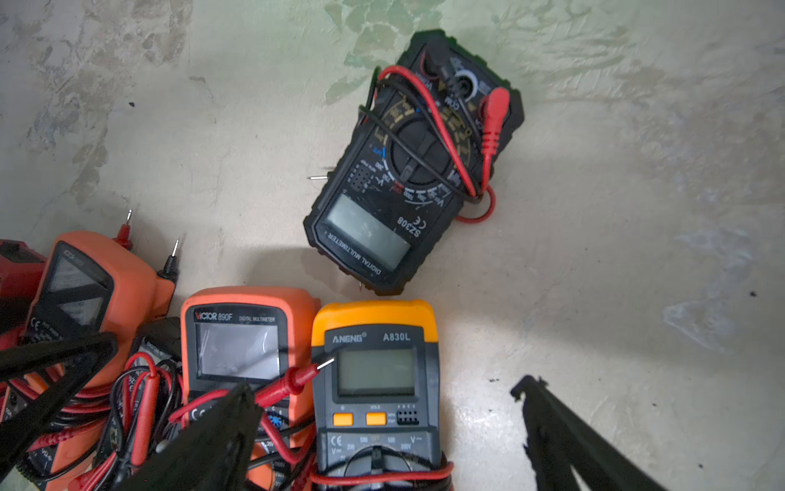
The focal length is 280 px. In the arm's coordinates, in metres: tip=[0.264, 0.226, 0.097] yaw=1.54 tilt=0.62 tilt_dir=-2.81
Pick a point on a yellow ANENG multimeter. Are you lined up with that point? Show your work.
Yellow ANENG multimeter: at (376, 374)
Where the gripper would land if it went straight down: (413, 359)
Error right in the picture: about -0.020 m
Error up in the picture: about -0.008 m
Picture right, in the arm's axes = (cos(yaw), sin(yaw)) = (cos(1.54), sin(1.54)) = (0.031, 1.000)
Picture up, in the arm's axes = (-sin(yaw), cos(yaw)) = (-1.000, 0.031)
Move = error right * picture right + error up * picture up = -0.020 * (0.031, 1.000) + (-0.008) * (-1.000, 0.031) = (0.007, -0.020) m
Goal = tip + move = (0.264, 0.226) + (0.007, -0.020) = (0.271, 0.206) m
Length of the move = sqrt(0.007^2 + (-0.020)^2) = 0.021 m
Lined up (within 0.02 m)? 0.021 >= 0.02, so no
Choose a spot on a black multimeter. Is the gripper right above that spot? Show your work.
Black multimeter: at (413, 170)
Where the gripper would land if it went straight down: (413, 359)
Error right in the picture: about 0.003 m
Error up in the picture: about 0.089 m
Picture right, in the arm's axes = (cos(yaw), sin(yaw)) = (cos(1.54), sin(1.54)) = (0.031, 1.000)
Picture up, in the arm's axes = (-sin(yaw), cos(yaw)) = (-1.000, 0.031)
Move = error right * picture right + error up * picture up = 0.003 * (0.031, 1.000) + 0.089 * (-1.000, 0.031) = (-0.089, 0.006) m
Goal = tip + move = (0.264, 0.226) + (-0.089, 0.006) = (0.175, 0.232) m
Length of the move = sqrt((-0.089)^2 + 0.006^2) = 0.089 m
Lined up (within 0.02 m)? 0.089 >= 0.02, so no
